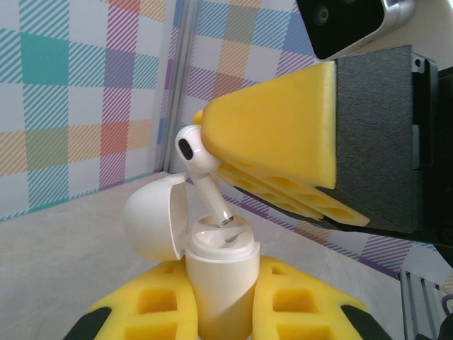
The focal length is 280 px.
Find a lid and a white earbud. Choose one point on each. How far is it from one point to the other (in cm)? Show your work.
Lid: pixel (156, 212), depth ≈ 6.7 cm
White earbud: pixel (200, 162), depth ≈ 8.0 cm
Offset across the image ≈ 1.6 cm
Depth offset = 8.0 - 6.7 = 1.3 cm
Distance = √(offset across the image² + depth offset²) = √(1.6² + 1.3²) = 2.1 cm
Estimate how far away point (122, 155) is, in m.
0.784
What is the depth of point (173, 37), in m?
0.798
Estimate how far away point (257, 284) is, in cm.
7.0
